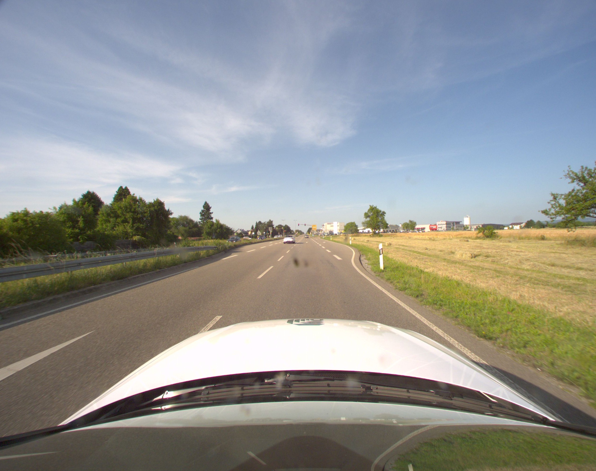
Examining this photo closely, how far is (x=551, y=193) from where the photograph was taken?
17732mm

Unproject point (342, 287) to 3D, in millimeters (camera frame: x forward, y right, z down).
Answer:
(6299, 1137, 1482)

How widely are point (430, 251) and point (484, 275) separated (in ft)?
33.8

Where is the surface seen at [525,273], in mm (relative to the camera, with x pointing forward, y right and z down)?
(8868, 8870, 1551)

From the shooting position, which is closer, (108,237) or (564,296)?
(564,296)

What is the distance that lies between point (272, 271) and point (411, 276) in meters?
5.33

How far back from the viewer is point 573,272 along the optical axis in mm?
8387

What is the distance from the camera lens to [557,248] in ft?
54.4

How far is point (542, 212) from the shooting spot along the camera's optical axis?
58.1ft

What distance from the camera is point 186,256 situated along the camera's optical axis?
13.1 meters

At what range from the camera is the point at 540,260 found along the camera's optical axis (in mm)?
11109

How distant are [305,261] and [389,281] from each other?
6008 millimetres

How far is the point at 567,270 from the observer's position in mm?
8987

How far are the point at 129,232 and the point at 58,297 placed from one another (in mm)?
37905

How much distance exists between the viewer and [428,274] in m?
8.60

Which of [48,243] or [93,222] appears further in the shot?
[93,222]

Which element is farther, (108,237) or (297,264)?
(108,237)

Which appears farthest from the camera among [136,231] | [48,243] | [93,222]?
[136,231]

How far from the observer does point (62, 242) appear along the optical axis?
24.3m

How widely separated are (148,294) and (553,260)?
16902 mm

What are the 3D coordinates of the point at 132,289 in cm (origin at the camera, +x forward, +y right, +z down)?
(632, -481, 154)

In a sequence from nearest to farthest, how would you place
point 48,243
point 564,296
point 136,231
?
point 564,296 → point 48,243 → point 136,231

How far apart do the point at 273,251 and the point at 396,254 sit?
10.3 meters
